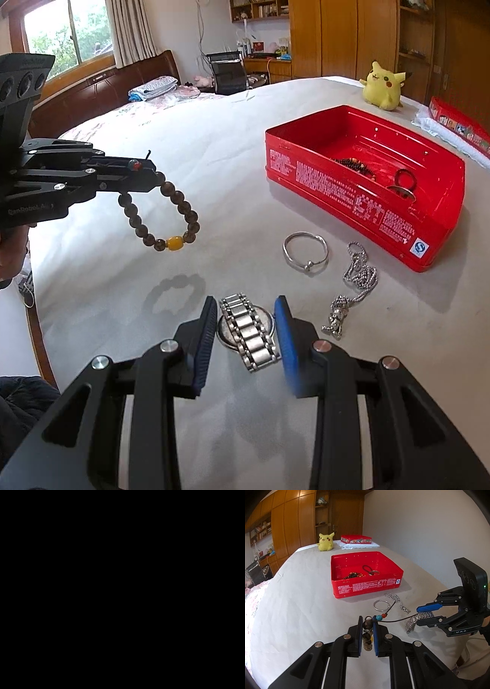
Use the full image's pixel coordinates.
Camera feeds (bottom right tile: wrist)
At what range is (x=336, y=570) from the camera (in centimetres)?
42.2

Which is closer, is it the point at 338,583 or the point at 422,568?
the point at 338,583

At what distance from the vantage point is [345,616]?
0.241 metres

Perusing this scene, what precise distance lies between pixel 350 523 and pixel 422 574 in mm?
2663

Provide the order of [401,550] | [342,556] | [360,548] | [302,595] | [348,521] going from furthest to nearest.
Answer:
[348,521], [401,550], [360,548], [342,556], [302,595]

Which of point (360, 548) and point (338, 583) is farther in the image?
point (360, 548)

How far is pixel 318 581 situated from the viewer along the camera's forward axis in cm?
34.8

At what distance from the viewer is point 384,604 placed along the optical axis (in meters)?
0.283

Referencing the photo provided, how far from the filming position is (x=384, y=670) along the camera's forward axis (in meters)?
0.142

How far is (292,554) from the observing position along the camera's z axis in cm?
150.2

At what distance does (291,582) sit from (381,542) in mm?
1863

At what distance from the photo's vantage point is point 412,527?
929 millimetres

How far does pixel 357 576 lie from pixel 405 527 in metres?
1.278

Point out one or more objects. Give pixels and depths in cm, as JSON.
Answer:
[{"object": "red tin", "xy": [367, 588], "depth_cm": 30.0}]

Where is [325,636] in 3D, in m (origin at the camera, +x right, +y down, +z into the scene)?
(-0.098, 0.101, 0.191)

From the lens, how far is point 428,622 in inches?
5.66

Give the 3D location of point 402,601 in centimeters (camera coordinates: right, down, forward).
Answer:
(11.6, 2.4, 29.7)

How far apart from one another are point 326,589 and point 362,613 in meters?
0.162
